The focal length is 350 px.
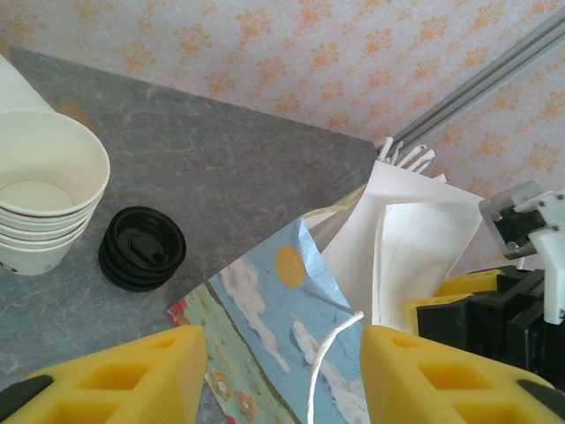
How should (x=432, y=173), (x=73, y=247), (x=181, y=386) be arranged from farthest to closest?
(x=432, y=173), (x=73, y=247), (x=181, y=386)

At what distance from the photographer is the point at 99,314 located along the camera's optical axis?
38.2 cm

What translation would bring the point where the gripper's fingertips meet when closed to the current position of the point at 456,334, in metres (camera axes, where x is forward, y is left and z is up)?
(0.125, -0.112, -0.043)

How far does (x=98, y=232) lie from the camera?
41.9cm

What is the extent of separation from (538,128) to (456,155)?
0.517 feet

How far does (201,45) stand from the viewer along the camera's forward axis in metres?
0.535

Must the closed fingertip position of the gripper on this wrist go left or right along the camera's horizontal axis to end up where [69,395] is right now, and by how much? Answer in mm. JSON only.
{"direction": "left", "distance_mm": 37}

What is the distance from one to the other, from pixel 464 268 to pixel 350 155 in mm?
346

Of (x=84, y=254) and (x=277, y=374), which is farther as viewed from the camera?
(x=84, y=254)

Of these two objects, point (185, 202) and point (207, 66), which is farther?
point (207, 66)

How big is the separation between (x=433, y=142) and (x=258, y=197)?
18.98 inches

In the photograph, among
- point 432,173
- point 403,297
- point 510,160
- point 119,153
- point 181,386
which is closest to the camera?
point 181,386

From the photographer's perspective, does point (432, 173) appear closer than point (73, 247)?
No

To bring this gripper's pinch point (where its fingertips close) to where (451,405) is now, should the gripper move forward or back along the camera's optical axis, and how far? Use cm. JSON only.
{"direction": "back", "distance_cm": 3.7}

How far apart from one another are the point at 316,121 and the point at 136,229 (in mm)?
487

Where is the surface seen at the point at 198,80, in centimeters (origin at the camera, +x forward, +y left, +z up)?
(59.4, 13.7, 22.6)

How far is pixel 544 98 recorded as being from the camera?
25.09 inches

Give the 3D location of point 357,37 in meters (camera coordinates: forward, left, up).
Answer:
(0.581, -0.133, 0.295)

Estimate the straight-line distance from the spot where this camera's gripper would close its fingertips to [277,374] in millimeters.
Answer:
219

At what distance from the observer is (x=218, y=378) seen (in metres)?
0.387

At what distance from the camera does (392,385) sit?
70 millimetres

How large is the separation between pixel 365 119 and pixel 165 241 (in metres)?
0.556

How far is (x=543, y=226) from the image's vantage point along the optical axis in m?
0.190

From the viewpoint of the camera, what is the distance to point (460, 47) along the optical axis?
64.4 cm

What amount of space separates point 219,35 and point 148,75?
0.443 ft

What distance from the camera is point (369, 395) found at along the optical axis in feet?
0.288

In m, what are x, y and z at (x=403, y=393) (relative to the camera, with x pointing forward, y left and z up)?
(0.065, -0.024, -0.034)
